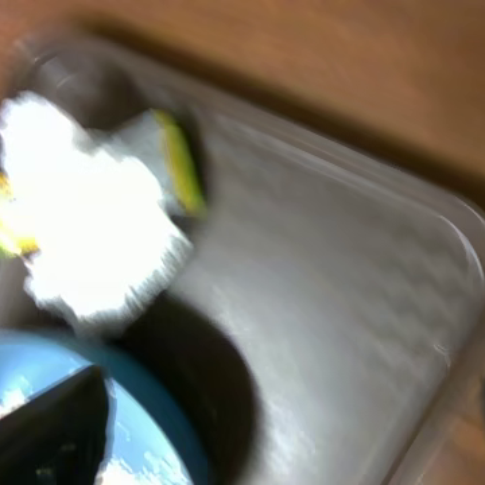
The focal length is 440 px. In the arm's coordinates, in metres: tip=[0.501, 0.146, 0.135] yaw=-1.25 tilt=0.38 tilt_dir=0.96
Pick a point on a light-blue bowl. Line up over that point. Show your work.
Light-blue bowl: at (19, 363)
Going straight down, the gripper lands at: (353, 274)
Offset right in the picture ≈ -0.205 m
Offset up in the picture ≈ -0.066 m
Picture right, in the arm's axes = (cos(yaw), sin(yaw)) = (cos(-1.25), sin(-1.25)) = (0.315, -0.949)
Picture up, in the arm's axes = (-sin(yaw), cos(yaw)) = (0.949, 0.315)
Move = offset right × picture right + offset up × picture up = -0.205 × (0.315, -0.949) + (-0.066) × (0.949, 0.315) = (-0.127, 0.174) m
New position = tip + move = (0.501, 0.146) + (-0.127, 0.174) = (0.374, 0.320) m
Distance to move = √((-0.127)² + 0.174²) = 0.215 m
Lined up to begin with (within 0.02 m)? 0.215 ≥ 0.02, so no
